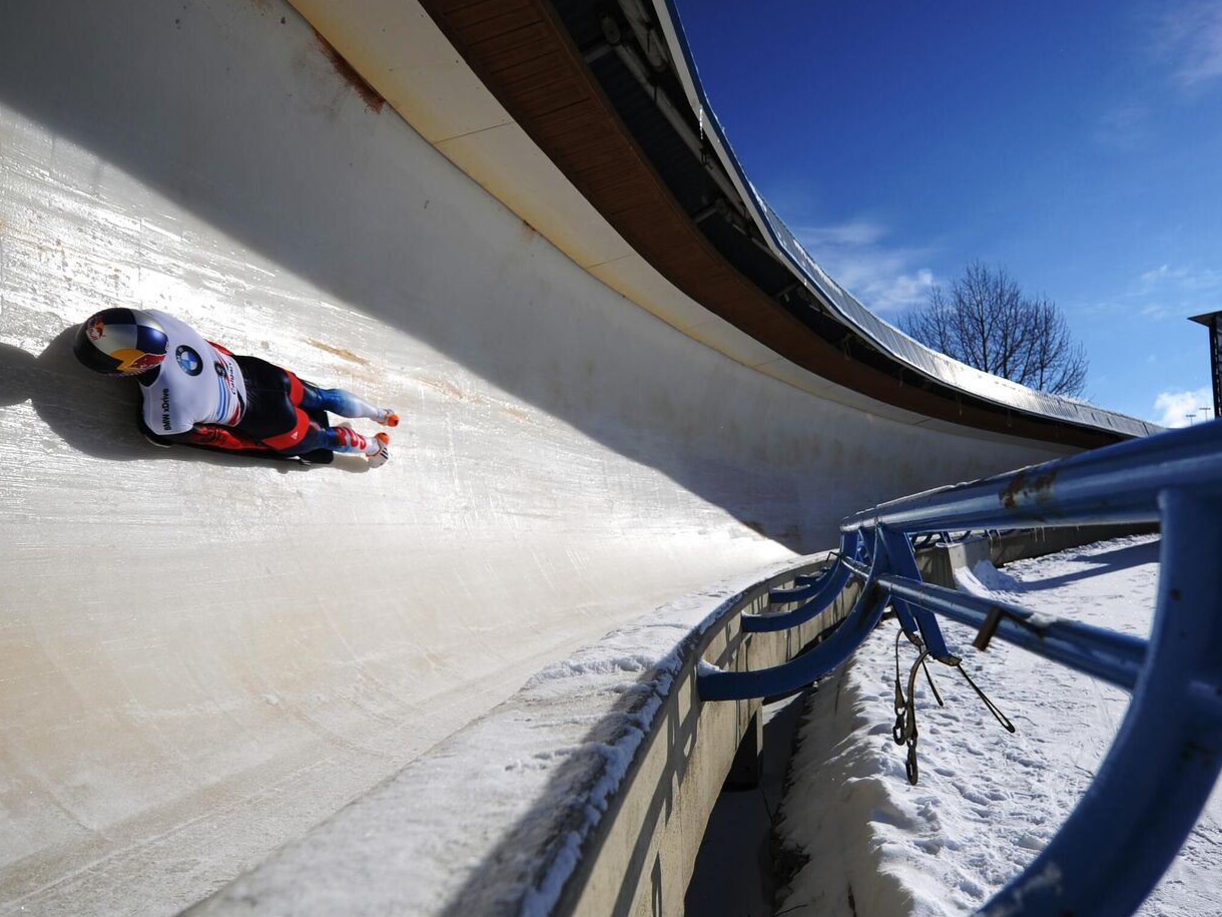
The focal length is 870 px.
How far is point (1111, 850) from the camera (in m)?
1.776
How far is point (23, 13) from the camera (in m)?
4.178
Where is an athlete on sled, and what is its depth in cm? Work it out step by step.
Pixel: (222, 394)
Endpoints: (80, 340), (388, 455)
Size in the image = sqrt((388 - 80)^2 + (455 - 340)^2) = 329 px
Actual size ≈ 165.0 cm
Depth = focal length * actual size / size in the image = 870 * 165.0 / 329 = 436.3 cm
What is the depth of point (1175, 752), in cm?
181.3
